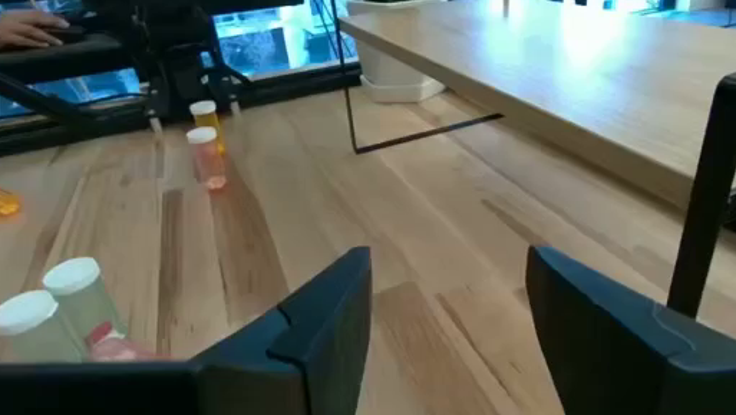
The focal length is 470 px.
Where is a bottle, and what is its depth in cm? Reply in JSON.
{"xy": [200, 135], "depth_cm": 44.5}
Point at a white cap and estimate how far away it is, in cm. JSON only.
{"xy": [27, 308], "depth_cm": 24.2}
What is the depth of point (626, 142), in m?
0.170
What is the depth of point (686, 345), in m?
0.061
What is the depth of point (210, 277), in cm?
35.0
